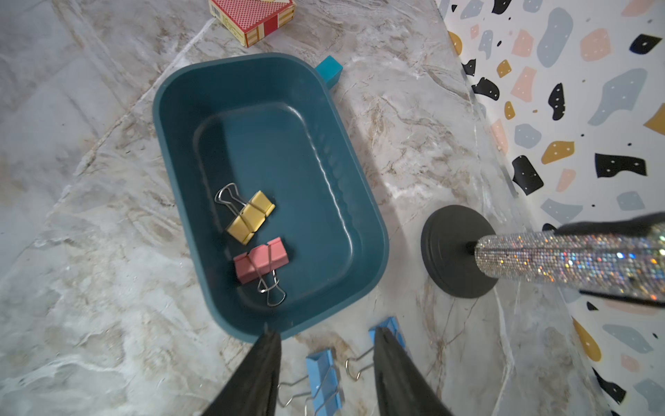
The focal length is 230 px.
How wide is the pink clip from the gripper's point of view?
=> approximately 1.1 inches
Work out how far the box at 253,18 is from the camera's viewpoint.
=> approximately 12.0 inches
